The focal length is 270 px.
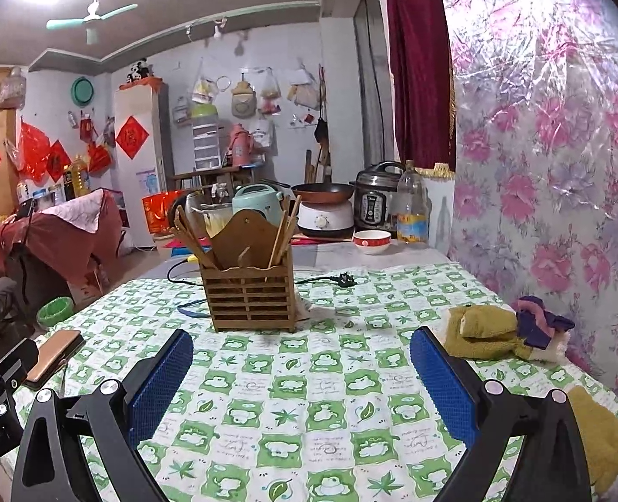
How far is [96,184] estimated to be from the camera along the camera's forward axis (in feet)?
7.543

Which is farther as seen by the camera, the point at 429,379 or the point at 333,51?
the point at 333,51

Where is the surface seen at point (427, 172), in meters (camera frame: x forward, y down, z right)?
(0.951, -0.307, 0.468)

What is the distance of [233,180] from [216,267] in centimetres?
194.0

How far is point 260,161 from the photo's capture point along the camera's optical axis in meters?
2.274

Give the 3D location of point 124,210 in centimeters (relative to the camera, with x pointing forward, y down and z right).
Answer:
(239.4, -44.7, -200.3)

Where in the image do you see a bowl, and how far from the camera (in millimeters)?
(372, 241), 792 millimeters

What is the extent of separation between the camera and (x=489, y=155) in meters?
0.516

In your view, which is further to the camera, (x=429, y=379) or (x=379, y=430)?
(x=379, y=430)

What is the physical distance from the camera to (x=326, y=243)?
1007mm

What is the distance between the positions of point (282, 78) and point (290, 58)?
21.8 centimetres

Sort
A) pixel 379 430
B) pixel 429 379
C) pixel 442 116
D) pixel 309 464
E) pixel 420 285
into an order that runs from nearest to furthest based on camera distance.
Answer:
1. pixel 429 379
2. pixel 309 464
3. pixel 379 430
4. pixel 420 285
5. pixel 442 116

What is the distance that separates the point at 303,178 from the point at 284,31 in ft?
5.096

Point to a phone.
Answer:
(56, 357)

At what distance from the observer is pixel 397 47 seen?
35.95 inches

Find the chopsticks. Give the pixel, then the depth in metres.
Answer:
[284,231], 0.376 metres

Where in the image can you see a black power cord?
(328,279)

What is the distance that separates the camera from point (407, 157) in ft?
3.526

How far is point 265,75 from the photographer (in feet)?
6.996

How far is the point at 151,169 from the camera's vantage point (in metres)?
2.154

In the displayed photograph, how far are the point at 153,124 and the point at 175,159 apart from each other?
0.485 metres
